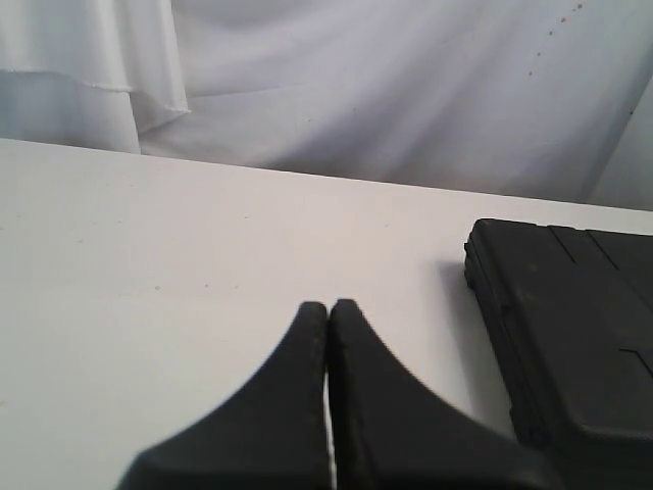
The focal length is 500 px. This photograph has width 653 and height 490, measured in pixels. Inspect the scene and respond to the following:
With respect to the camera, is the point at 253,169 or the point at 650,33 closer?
the point at 253,169

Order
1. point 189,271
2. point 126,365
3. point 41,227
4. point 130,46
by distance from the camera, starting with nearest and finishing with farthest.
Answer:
point 126,365
point 189,271
point 41,227
point 130,46

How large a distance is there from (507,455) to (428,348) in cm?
35.9

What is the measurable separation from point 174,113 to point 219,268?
0.40m

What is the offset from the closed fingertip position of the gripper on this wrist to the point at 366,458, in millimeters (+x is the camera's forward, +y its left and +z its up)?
(-64, -3, 6)

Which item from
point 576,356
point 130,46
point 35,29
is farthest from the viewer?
point 130,46

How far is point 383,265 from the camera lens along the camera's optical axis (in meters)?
0.50

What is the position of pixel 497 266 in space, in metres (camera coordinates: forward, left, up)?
(0.426, -0.146, -0.038)

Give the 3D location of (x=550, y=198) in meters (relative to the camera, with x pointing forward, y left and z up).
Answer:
(0.878, -0.392, 0.041)

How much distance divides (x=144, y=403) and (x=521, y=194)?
0.73 metres

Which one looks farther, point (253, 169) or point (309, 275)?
point (253, 169)

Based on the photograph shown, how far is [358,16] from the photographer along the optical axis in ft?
2.35

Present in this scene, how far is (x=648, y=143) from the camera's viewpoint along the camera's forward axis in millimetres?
785

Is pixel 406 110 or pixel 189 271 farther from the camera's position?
pixel 406 110

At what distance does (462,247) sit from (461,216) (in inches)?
2.85

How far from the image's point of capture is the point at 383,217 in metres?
0.59

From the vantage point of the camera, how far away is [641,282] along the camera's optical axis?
0.42 m

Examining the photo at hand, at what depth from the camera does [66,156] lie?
663mm

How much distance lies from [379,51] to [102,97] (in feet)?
1.32

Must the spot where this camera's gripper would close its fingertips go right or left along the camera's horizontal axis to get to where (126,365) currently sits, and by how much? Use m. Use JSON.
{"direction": "left", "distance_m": 0.143}

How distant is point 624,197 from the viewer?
0.83 m

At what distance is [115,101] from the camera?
28.76 inches

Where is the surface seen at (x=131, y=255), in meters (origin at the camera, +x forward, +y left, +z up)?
(0.479, 0.184, -0.032)

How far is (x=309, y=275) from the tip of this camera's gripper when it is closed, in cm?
35.7

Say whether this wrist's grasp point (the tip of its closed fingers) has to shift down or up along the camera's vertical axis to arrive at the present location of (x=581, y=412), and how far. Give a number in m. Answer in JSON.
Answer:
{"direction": "down", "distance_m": 0.078}

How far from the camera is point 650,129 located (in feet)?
2.55

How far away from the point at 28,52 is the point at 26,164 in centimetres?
16.4
